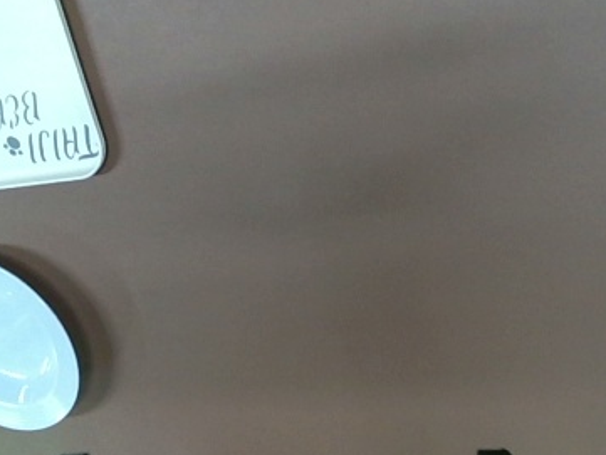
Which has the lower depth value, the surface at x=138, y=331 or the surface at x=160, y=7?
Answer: surface at x=160, y=7
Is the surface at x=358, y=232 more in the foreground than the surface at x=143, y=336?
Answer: yes
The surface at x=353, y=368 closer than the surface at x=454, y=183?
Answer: no
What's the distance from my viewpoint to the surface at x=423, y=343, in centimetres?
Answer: 57.2
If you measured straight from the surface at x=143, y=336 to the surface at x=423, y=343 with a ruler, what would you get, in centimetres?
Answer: 29.1
